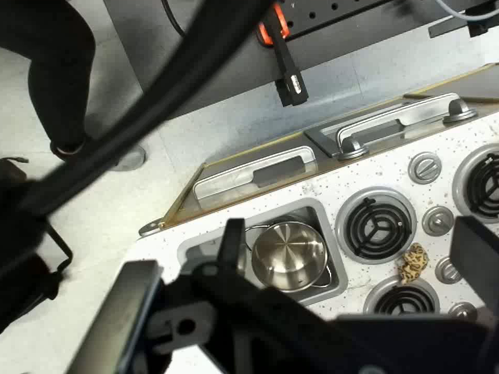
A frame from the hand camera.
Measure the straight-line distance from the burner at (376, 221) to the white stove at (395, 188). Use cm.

Close to 6.2 cm.

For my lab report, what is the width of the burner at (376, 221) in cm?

Just about 13.1 cm.

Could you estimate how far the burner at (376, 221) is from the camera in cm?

62.9 cm from the camera.

